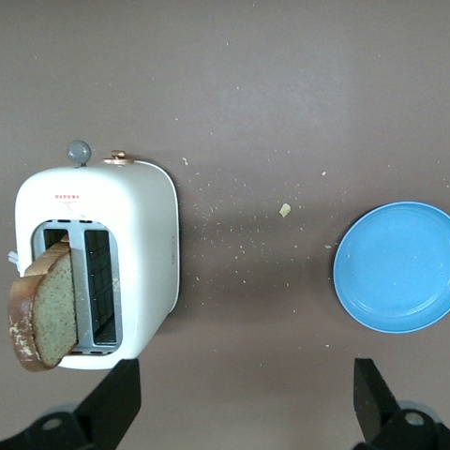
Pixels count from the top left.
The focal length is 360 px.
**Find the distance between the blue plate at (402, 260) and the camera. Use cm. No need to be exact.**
I'd estimate 54cm.

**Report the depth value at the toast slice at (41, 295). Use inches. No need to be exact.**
13in, roughly.

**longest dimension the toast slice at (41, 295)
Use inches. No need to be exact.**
My estimate is 4in.

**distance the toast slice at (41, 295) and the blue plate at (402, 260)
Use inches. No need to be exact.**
Best guess: 18in.

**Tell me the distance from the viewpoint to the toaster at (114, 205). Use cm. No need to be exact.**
36cm, roughly.

